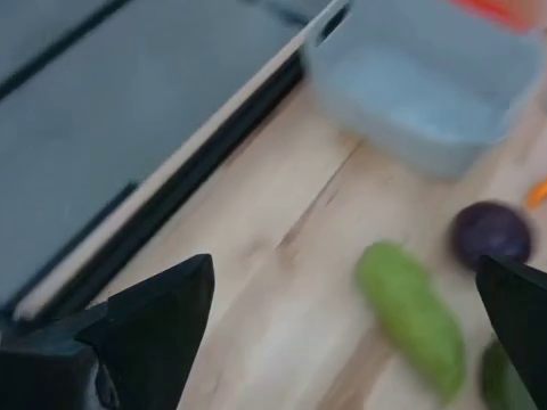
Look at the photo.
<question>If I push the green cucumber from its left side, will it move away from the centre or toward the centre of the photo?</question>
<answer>away from the centre</answer>
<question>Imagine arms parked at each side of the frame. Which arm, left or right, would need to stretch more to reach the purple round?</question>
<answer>left</answer>
